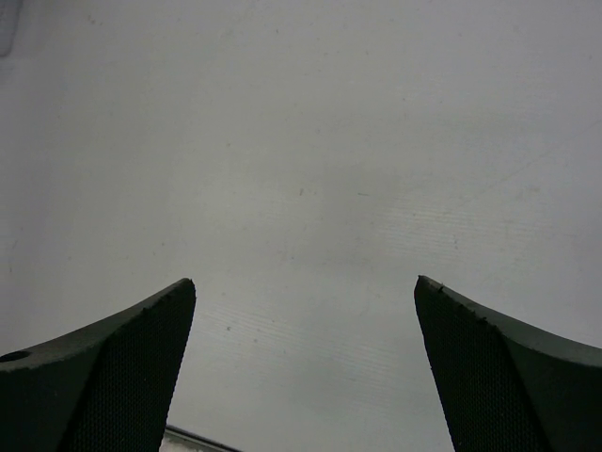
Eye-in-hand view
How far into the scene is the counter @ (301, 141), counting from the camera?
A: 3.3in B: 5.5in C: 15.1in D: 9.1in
C
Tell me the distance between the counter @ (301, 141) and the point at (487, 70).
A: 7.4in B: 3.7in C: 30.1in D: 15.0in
A
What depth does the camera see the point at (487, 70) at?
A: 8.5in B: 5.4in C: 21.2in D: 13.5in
D
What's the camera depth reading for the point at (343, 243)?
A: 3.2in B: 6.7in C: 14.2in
C
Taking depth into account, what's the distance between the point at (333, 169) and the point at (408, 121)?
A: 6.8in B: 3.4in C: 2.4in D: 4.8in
B
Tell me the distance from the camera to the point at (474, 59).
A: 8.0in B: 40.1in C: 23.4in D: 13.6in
D
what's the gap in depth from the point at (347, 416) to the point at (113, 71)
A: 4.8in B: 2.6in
A
